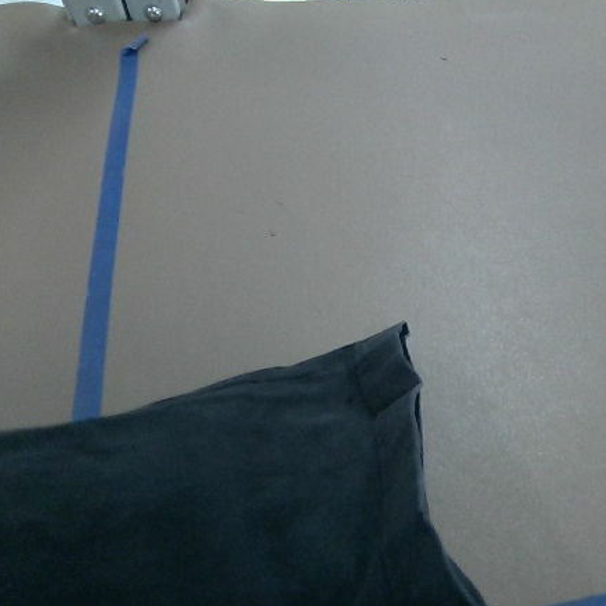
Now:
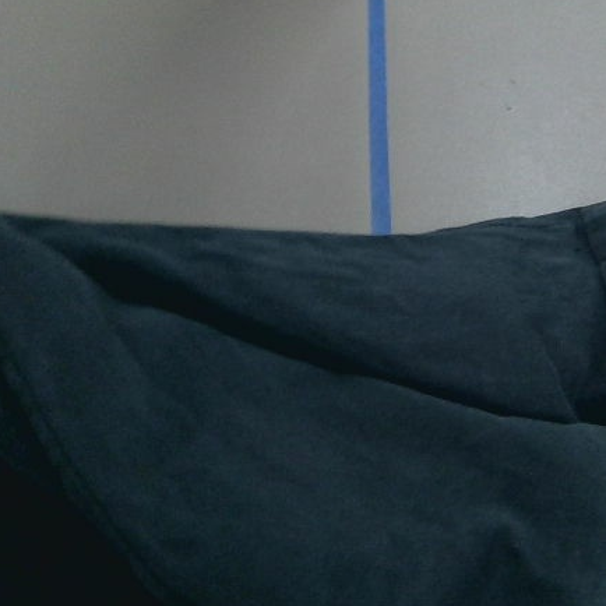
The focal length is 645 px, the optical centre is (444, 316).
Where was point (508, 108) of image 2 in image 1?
[272, 235]
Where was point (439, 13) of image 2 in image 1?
[191, 140]
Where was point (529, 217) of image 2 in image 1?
[287, 365]
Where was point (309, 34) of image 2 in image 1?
[24, 182]
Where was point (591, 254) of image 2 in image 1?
[367, 404]
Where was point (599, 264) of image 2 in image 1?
[375, 416]
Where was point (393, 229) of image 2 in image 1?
[102, 409]
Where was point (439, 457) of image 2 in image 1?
out of view
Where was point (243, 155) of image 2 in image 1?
out of view
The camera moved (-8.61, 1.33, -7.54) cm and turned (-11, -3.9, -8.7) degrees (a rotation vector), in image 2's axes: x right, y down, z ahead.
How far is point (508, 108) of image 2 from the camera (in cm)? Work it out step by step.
In image 1: (272, 235)
Lens distortion: small
Corrected for the turn = (272, 235) rotated by (11, 3.9, 8.7) degrees = (335, 84)
Shift in x = 335 - 508 = -173 px
Pixels from centre = 335 - 444 = -109 px
Depth = (focal length · move right - pixels from centre · move ahead) / shift = (645 · (-8.61) - (-109) · (-7.54)) / (-173) = (-5553.45 - 821.86) / (-173) = -6375.31 / (-173) = 36.9 cm
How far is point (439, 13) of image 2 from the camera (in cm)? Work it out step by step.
In image 1: (191, 140)
Lens distortion: small
Corrected for the turn = (191, 140) rotated by (11, 3.9, 8.7) degrees = (263, -32)
Shift in x = 263 - 439 = -176 px
Pixels from centre = 263 - 444 = -181 px
Depth = (focal length · move right - pixels from centre · move ahead) / shift = (645 · (-8.61) - (-181) · (-7.54)) / (-176) = (-5553.45 - 1364.74) / (-176) = -6918.19 / (-176) = 39.3 cm
